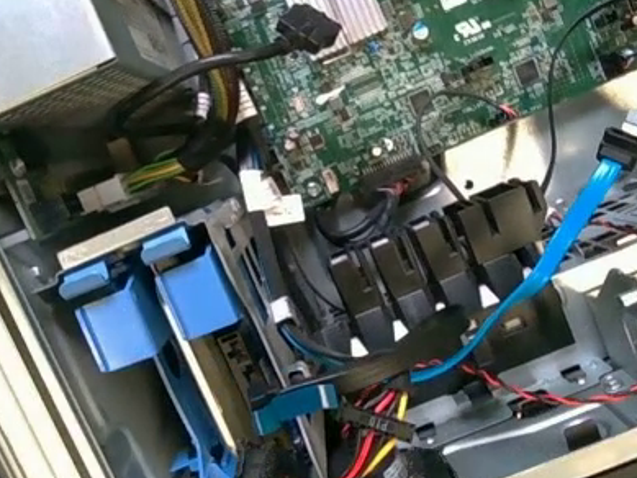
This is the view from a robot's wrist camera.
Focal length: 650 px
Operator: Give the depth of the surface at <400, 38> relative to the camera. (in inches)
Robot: 14 inches
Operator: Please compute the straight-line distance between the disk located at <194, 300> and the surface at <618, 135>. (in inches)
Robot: 7 inches
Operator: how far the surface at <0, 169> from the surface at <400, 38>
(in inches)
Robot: 9 inches
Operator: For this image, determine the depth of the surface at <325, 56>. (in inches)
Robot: 14 inches
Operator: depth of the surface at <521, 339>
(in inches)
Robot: 11 inches
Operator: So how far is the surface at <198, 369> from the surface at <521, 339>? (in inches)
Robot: 6 inches
